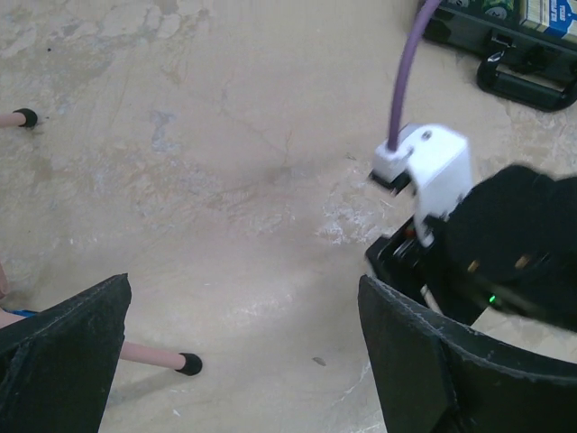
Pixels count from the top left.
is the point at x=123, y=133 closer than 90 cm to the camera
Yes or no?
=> Yes
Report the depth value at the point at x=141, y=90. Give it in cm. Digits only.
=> 45.5
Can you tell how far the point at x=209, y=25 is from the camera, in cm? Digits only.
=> 50.3
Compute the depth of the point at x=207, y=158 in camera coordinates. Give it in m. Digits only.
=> 0.443
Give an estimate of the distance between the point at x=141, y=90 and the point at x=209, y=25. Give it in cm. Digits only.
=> 13.2
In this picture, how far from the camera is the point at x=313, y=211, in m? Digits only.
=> 0.446
